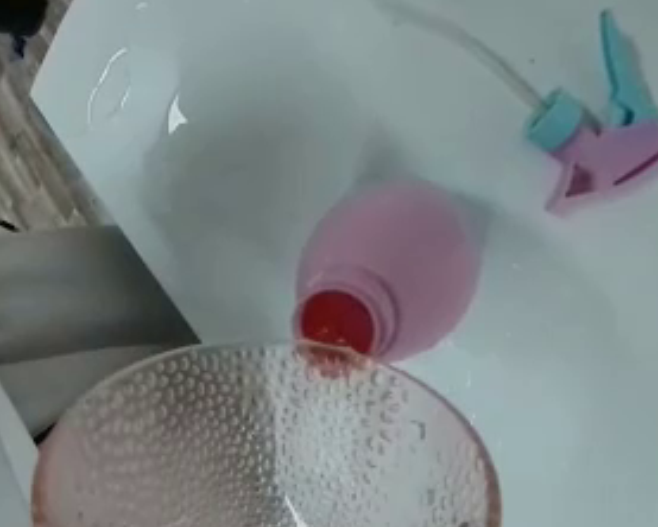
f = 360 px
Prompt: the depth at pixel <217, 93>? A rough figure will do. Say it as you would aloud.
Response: Twenty-five centimetres

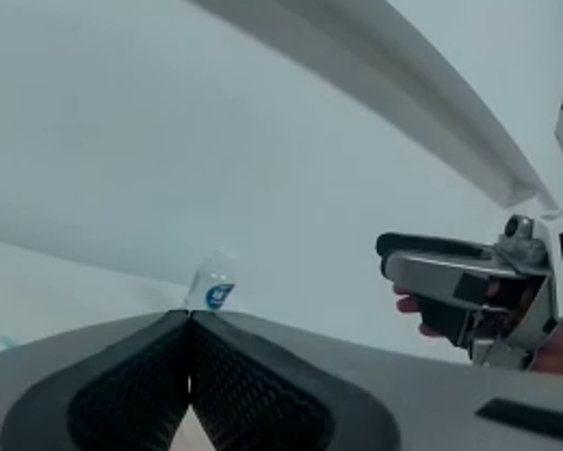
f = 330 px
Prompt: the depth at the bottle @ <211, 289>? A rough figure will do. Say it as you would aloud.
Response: Fifty-one centimetres

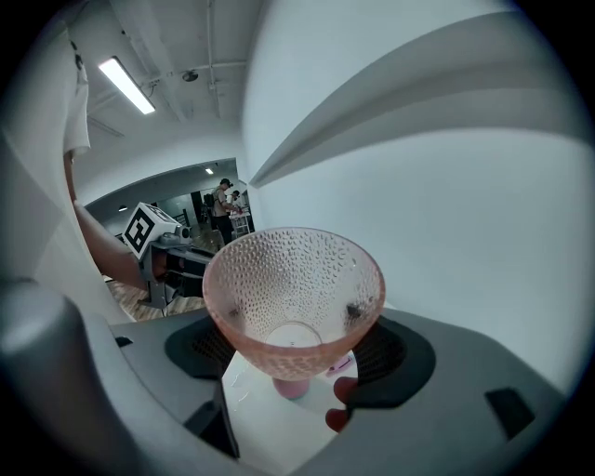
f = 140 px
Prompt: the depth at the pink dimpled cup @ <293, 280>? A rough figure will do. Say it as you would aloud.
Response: Ten centimetres

